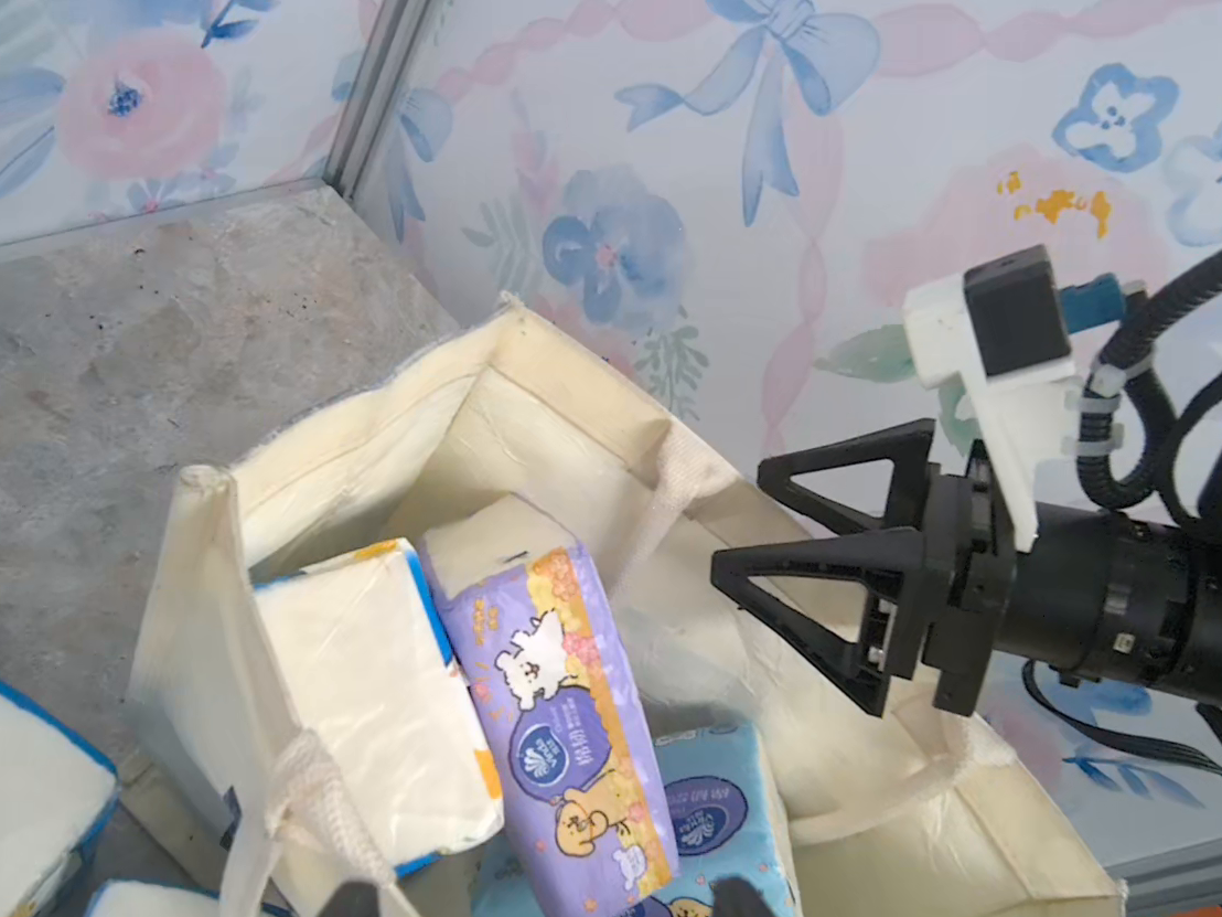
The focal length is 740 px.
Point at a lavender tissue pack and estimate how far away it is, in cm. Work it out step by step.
Pixel: (515, 587)
Edge pixels: (486, 734), (636, 689)
Size in the image = sqrt((636 - 486)^2 + (734 - 689)^2) = 157 px
True size: about 5.2 cm
Distance from the camera = focal length * true size / size in the image = 740 * 5.2 / 157 = 24.5 cm
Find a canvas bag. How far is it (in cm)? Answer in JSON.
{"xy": [964, 904], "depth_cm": 31.9}
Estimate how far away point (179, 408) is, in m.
0.524
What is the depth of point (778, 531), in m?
0.313
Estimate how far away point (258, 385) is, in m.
0.570
